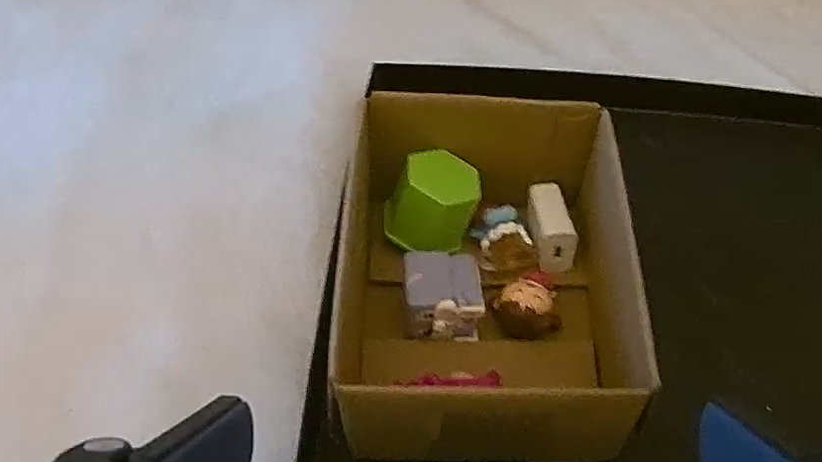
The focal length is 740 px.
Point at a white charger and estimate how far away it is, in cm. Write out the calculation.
Position in the image: (553, 226)
Edges: (536, 183), (565, 273)
Apparent span = √((565 - 536)² + (273 - 183)²) = 95 px
True span ≈ 6.0 cm
Depth = focal length · true span / apparent span = 740 · 6.0 / 95 = 46.7 cm
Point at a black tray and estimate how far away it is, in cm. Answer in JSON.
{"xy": [766, 282], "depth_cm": 48.6}
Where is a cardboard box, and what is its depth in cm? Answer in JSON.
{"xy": [488, 425], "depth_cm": 34.0}
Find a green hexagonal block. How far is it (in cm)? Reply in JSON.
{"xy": [436, 201], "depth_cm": 43.5}
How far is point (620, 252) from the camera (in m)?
0.392
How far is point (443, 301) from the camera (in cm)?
40.8
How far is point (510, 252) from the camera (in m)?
0.456
